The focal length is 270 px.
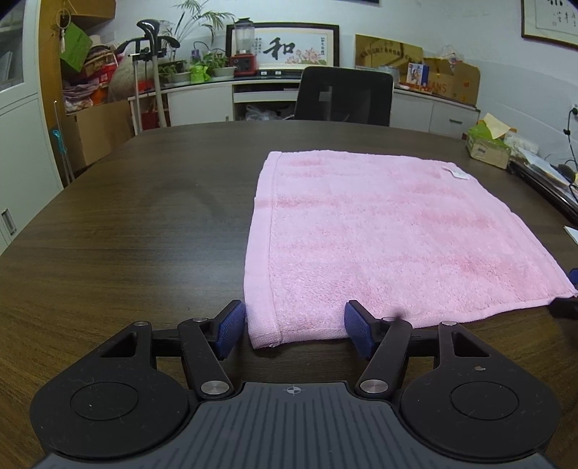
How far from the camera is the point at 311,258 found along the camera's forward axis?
0.206 metres

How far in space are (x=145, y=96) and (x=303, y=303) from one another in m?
1.691

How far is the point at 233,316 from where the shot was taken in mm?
123

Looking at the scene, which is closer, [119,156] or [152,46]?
[119,156]

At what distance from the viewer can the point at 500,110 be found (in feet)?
3.867

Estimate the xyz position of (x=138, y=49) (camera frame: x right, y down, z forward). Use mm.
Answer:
(-831, -1038, 963)

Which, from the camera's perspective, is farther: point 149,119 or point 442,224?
point 149,119

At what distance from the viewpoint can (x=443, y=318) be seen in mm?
159

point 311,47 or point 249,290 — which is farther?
point 311,47

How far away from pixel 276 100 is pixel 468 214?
1457 millimetres

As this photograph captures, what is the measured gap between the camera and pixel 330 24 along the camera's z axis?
1.522 meters

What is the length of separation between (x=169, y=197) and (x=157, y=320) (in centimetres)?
17.6

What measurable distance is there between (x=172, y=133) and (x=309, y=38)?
1719mm

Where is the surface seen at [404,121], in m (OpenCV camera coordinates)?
(0.694, -0.789, 1.485)

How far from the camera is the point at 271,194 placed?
11.25 inches

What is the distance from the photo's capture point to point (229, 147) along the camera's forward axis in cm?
42.8

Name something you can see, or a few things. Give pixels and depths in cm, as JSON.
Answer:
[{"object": "pink towel", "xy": [390, 238], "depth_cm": 22.7}, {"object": "dark wooden bench", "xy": [137, 224], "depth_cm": 24.1}]

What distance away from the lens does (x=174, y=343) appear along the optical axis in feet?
0.288
